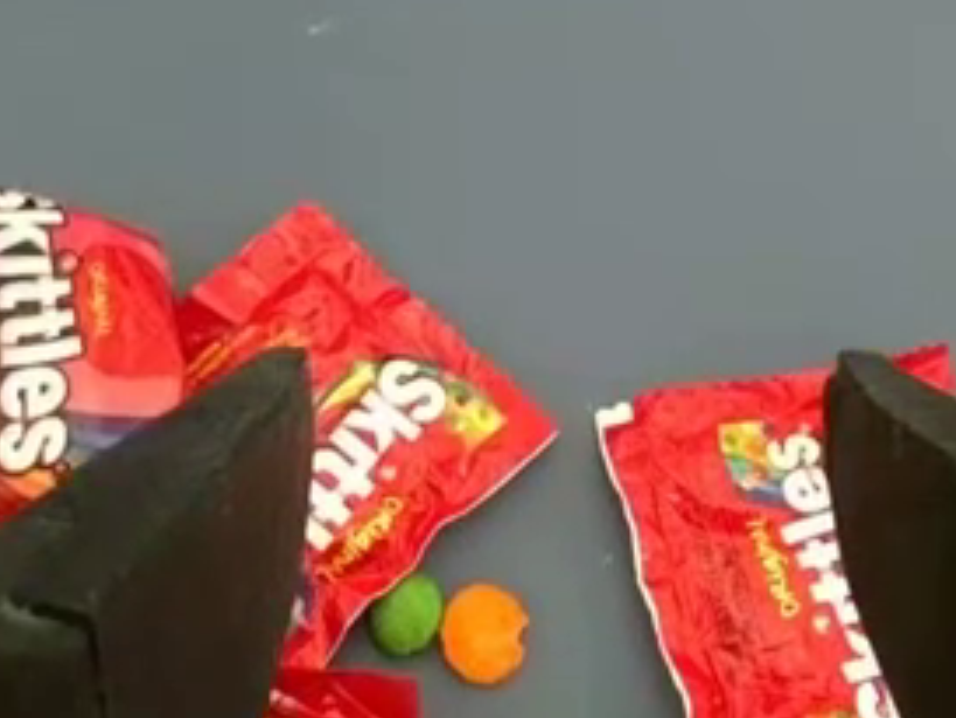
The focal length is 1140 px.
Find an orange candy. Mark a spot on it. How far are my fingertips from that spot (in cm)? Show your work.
Where the fingertips would meet: at (582, 392), depth ≈ 10.9 cm
Orange candy: at (485, 618), depth ≈ 20.2 cm
Ahead = object depth - fingertip depth = 20.2 - 10.9 = 9.3 cm
Right of the fingertips ≈ -0.8 cm
Down from the fingertips ≈ 5.6 cm
Distance = sqrt(ahead^2 + right^2 + down^2) = sqrt(9.3^2 + (-0.8)^2 + 5.6^2) = 10.9 cm
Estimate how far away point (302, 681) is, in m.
0.181
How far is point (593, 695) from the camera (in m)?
0.199
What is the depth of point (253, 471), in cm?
8.1
